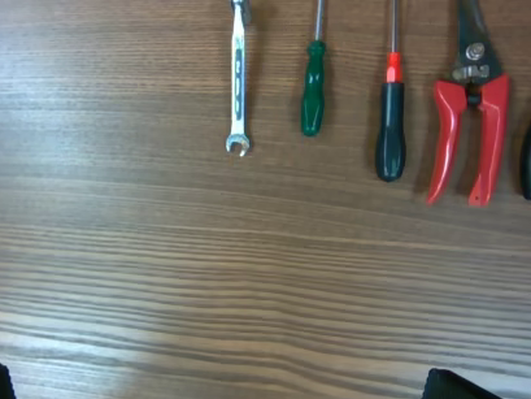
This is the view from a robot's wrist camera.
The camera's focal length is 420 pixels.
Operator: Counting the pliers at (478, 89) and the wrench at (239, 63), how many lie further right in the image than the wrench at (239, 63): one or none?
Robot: One
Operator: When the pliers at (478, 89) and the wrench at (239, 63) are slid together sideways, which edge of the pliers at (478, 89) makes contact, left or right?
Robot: Left
